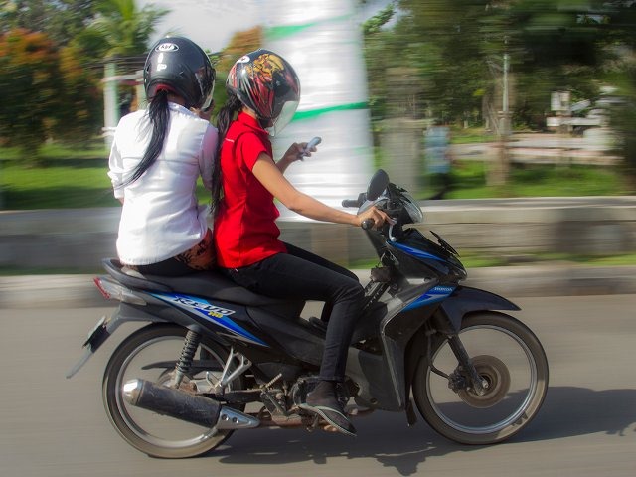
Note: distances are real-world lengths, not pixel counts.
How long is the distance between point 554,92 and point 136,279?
6.37 metres

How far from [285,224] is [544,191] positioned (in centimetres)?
746

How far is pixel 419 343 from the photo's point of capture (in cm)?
382

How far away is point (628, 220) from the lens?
24.1 feet

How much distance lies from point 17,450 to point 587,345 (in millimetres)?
3562

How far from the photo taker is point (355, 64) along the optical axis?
789cm

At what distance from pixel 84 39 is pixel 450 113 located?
1166 cm

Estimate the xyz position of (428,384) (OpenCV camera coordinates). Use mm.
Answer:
(514, 676, 3863)

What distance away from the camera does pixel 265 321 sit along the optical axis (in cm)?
365

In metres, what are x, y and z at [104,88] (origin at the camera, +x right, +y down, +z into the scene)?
(-4.48, -3.14, 17.48)

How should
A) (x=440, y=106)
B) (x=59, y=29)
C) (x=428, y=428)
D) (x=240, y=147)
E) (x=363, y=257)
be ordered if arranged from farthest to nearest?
(x=59, y=29) → (x=440, y=106) → (x=363, y=257) → (x=428, y=428) → (x=240, y=147)

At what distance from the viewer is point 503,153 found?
44.3 ft

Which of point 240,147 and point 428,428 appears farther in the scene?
point 428,428

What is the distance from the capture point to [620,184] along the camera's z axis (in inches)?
409

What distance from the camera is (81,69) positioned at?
14.7 meters

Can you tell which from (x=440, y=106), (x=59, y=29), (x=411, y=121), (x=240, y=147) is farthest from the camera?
(x=59, y=29)

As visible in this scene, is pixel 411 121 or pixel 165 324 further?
pixel 411 121

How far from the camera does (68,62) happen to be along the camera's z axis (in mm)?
13977

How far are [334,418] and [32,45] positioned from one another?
10.5 meters

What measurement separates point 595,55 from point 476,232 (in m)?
2.59

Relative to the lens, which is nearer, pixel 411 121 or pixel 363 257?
pixel 363 257

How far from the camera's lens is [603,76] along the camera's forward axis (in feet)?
29.5

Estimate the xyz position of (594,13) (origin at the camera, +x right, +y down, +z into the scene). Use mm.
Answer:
(2600, -2115, 7816)
